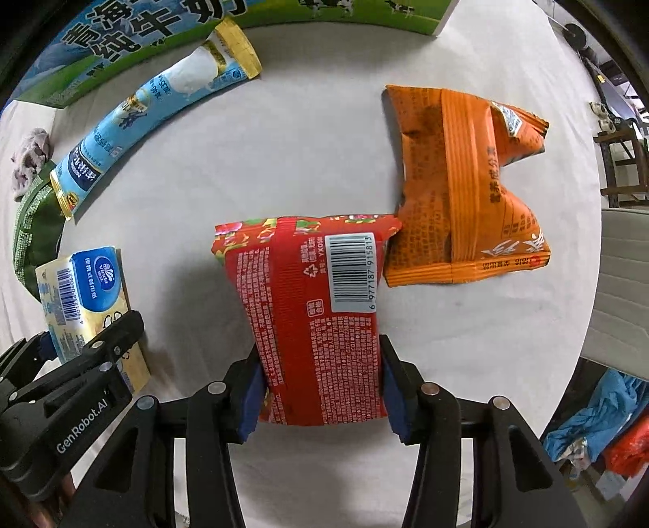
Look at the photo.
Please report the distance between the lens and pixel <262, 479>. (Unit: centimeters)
13.9 cm
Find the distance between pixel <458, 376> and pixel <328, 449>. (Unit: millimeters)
94 mm
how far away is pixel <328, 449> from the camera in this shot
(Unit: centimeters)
13.1 cm
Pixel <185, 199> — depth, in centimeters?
11.4 cm
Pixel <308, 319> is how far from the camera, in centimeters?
8.7 cm
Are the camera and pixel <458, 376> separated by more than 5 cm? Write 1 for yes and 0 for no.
1
